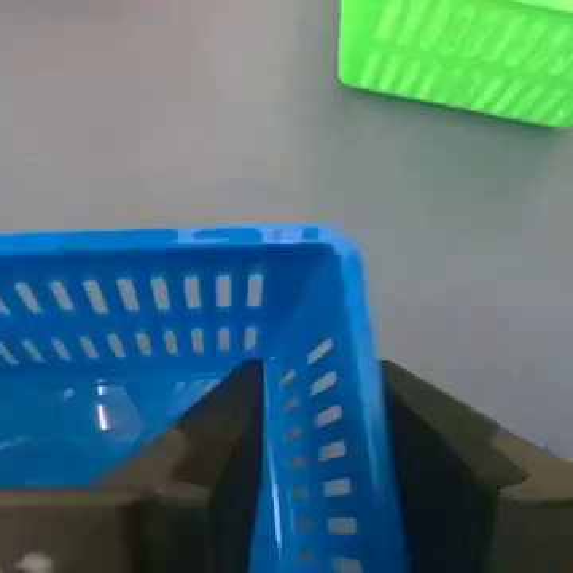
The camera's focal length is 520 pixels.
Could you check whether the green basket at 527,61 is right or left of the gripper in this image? Right
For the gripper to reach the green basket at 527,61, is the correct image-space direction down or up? Up
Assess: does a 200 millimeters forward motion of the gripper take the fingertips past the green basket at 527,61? Yes
